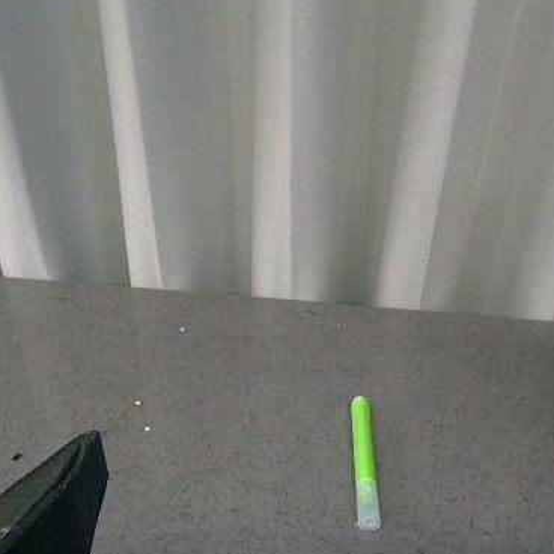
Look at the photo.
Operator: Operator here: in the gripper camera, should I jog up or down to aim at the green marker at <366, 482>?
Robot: down
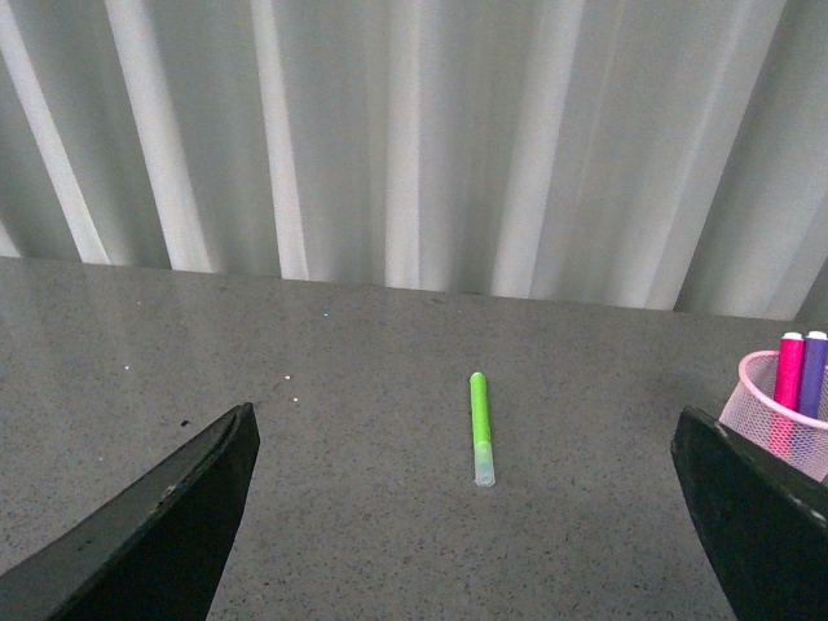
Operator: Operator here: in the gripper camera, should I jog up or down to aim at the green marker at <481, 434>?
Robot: down
